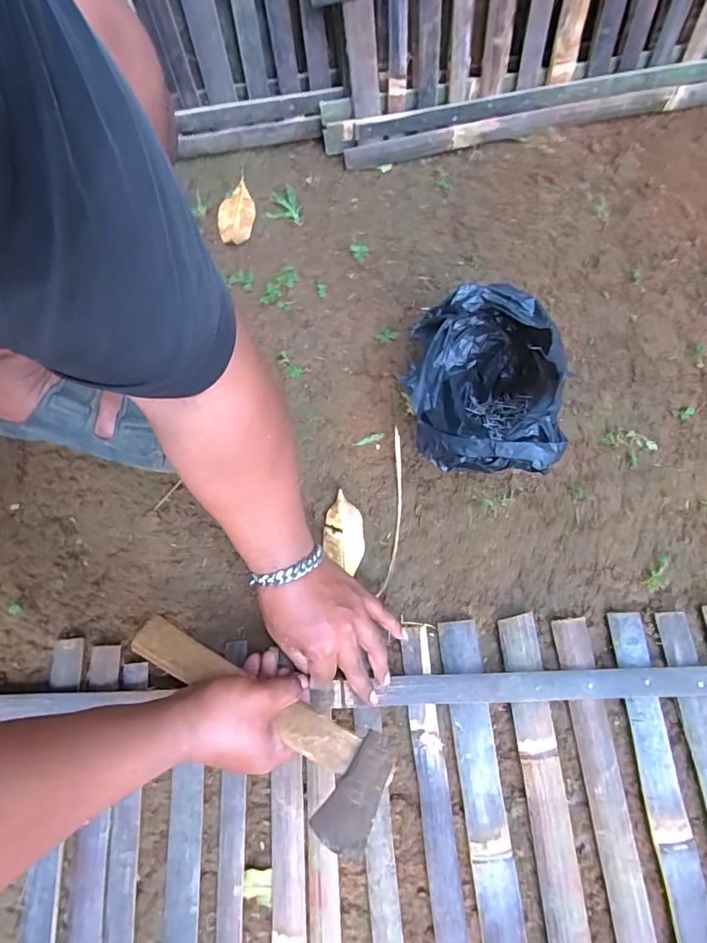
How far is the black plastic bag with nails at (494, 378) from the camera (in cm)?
49.8
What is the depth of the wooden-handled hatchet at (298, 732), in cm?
43.4
